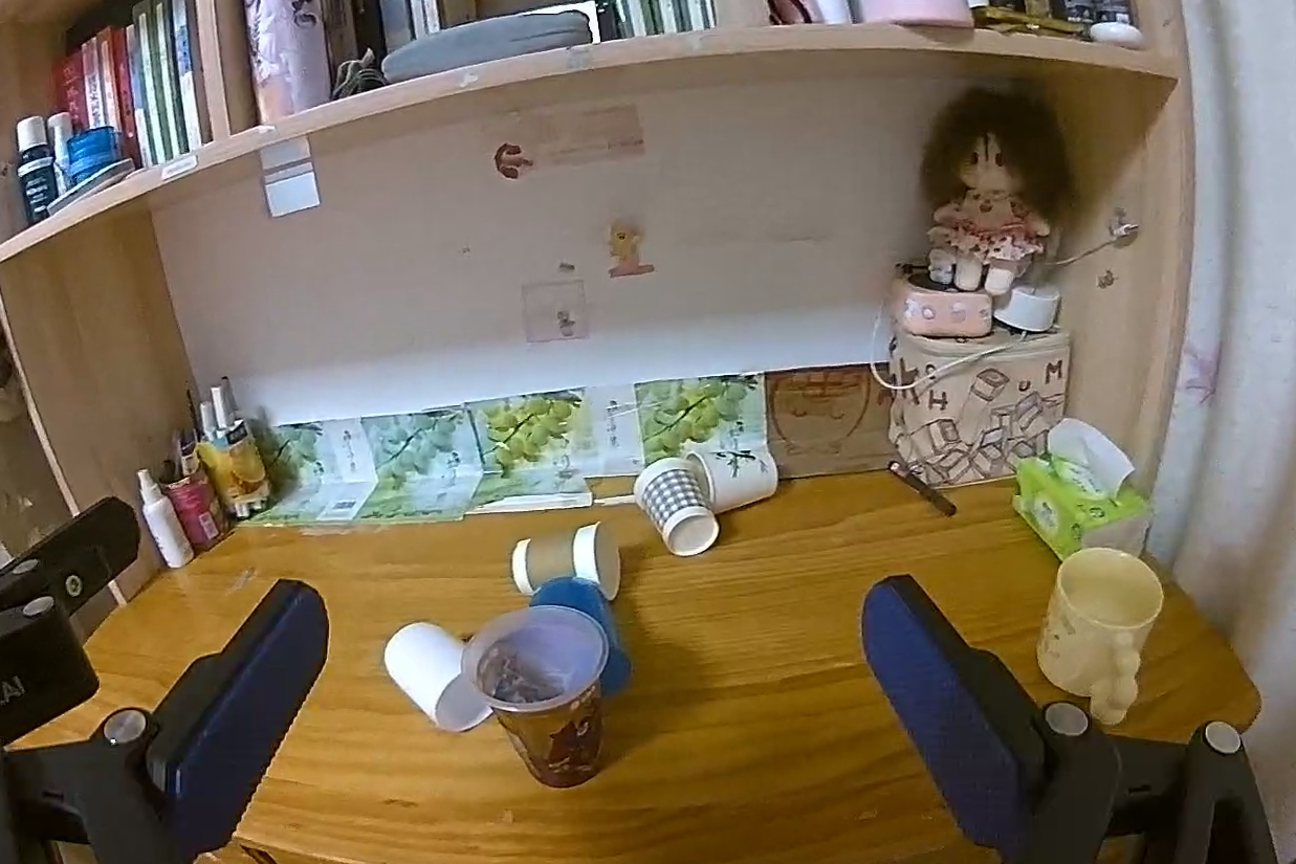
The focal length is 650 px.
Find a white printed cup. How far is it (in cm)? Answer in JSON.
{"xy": [666, 490], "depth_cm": 63.9}
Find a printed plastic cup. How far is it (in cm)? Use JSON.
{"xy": [537, 661], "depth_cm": 39.4}
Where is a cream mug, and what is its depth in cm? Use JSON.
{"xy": [1108, 595], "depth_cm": 36.1}
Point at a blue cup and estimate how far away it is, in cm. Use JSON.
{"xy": [562, 590], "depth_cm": 52.0}
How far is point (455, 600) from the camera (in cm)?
60.4
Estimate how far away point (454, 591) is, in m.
0.619
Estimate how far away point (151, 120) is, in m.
0.532
